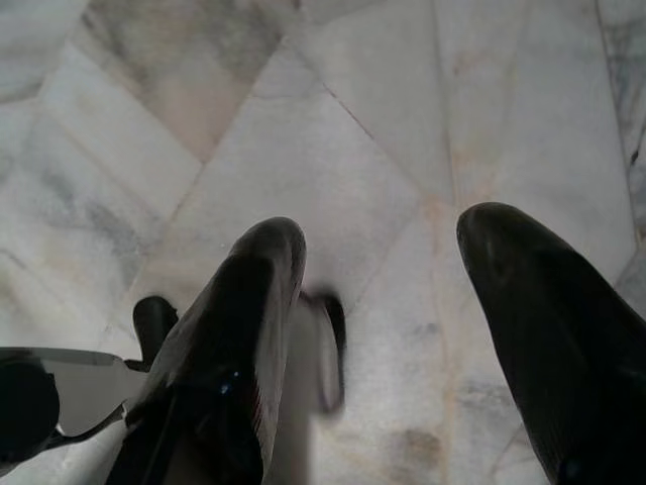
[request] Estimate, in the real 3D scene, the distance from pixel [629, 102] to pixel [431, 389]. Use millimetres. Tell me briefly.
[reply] Looks like 546 millimetres.
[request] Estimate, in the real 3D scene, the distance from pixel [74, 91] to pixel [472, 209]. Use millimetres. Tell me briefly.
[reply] Looks like 763 millimetres.
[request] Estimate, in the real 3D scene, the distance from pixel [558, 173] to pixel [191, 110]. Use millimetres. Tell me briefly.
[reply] Looks like 595 millimetres.
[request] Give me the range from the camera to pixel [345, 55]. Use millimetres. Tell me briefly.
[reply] I'd estimate 641 millimetres.
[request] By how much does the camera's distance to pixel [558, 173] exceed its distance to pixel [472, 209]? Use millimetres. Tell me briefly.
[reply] It's 524 millimetres farther away.
